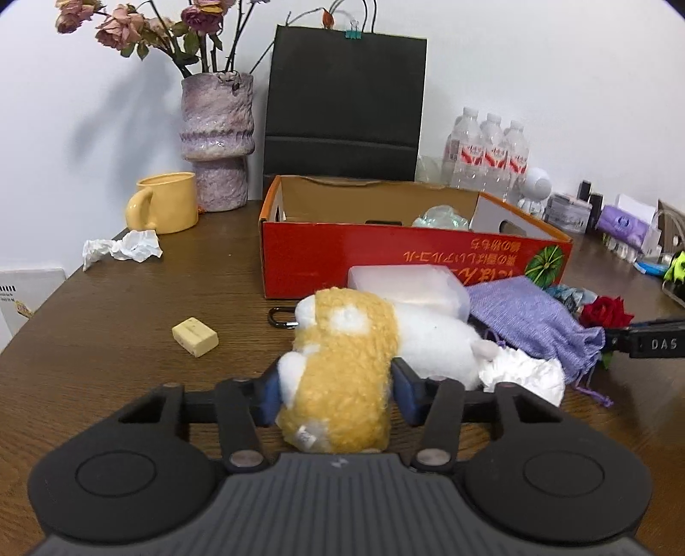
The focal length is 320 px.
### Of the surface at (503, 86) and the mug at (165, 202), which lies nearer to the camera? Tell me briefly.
The mug at (165, 202) is closer.

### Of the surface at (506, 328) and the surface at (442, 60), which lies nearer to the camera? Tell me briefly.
The surface at (506, 328) is closer.

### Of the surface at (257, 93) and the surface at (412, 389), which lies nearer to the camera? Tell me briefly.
The surface at (412, 389) is closer.

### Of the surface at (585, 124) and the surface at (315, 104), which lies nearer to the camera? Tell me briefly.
The surface at (315, 104) is closer.

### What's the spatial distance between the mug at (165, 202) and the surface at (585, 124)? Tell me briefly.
The distance is about 38.8 in.

